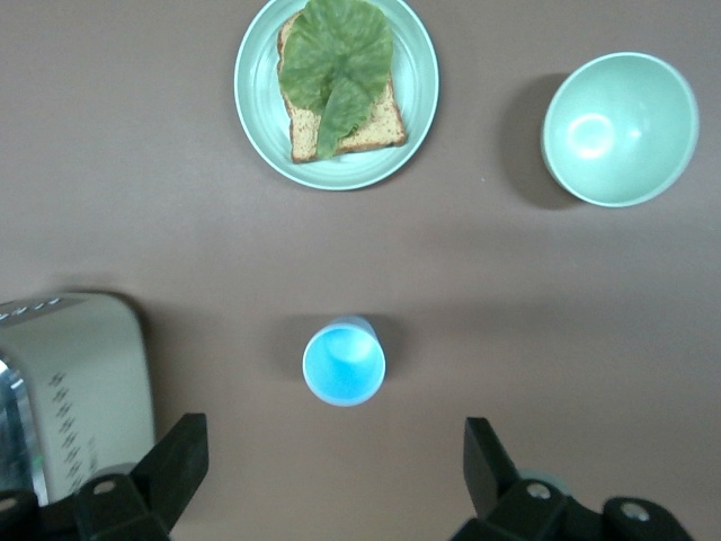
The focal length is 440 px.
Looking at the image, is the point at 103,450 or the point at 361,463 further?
the point at 361,463

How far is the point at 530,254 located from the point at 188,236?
37.1 centimetres

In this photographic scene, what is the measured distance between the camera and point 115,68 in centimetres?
45.0

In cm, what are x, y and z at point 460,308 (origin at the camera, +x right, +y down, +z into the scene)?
(10.6, 3.6, 48.0)

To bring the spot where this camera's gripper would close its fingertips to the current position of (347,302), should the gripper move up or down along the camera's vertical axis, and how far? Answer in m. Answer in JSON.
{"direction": "up", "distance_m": 0.032}

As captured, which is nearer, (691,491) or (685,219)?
(685,219)

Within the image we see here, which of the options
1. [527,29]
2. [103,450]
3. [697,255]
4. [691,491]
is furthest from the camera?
[691,491]

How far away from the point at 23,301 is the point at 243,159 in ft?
0.85

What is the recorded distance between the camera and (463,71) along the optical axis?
440 mm

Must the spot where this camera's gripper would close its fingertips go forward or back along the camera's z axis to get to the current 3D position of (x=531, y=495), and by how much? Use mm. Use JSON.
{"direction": "back", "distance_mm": 62}

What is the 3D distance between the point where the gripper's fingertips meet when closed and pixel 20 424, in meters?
0.30

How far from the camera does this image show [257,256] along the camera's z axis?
47.8 cm

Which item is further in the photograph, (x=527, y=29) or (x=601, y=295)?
(x=601, y=295)

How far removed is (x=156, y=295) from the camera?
488mm

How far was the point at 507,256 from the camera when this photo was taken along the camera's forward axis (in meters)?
0.47

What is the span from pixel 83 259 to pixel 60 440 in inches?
8.32

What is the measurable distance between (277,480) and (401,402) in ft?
0.58

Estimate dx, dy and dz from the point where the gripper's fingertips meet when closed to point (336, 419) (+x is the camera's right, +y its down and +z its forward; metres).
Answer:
(-0.022, 0.105, 0.342)

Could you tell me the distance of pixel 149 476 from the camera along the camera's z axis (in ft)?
0.38

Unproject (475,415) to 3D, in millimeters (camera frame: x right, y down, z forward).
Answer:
(128, 160, 499)

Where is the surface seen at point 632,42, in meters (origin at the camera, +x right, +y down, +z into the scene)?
(0.268, -0.232, 0.432)

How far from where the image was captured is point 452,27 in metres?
0.43

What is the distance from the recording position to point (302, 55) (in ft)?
1.37

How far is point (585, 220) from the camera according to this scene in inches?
18.14

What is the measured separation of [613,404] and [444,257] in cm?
25.8

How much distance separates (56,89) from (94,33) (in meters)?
0.07

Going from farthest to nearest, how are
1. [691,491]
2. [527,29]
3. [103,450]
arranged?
[691,491], [527,29], [103,450]
